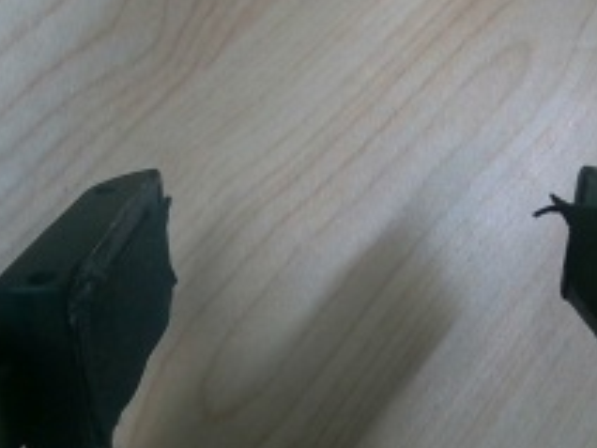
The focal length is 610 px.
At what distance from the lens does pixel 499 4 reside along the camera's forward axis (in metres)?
0.14

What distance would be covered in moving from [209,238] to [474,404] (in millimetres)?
64

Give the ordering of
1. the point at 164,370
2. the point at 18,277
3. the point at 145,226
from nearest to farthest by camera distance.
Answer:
the point at 18,277 < the point at 145,226 < the point at 164,370

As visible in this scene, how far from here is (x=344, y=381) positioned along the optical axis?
0.398 ft

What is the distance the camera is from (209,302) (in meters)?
0.12

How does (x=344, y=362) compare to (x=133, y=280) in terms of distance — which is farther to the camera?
(x=344, y=362)

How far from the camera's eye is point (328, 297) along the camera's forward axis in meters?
0.12

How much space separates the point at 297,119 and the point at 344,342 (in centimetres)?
4.7

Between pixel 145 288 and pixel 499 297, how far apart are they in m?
0.07

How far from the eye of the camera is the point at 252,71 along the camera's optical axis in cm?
12.7

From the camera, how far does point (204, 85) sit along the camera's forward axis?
125 mm

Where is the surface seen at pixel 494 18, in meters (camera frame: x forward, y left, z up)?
(0.137, -0.045, 0.047)

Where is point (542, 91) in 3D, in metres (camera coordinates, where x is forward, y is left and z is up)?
(0.137, -0.056, 0.030)

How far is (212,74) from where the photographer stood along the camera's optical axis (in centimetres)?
12.6

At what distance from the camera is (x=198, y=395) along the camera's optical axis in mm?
117

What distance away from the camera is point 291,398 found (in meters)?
0.12

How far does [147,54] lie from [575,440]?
12.0 cm

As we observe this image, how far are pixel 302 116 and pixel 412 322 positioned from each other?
0.158ft

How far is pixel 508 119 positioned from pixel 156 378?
0.302ft

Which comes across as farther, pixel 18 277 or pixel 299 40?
pixel 299 40

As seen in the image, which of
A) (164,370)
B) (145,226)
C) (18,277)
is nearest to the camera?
(18,277)

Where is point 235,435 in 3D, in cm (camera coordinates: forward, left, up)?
(11.7, 1.2, -4.0)

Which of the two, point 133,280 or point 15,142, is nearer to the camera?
point 133,280
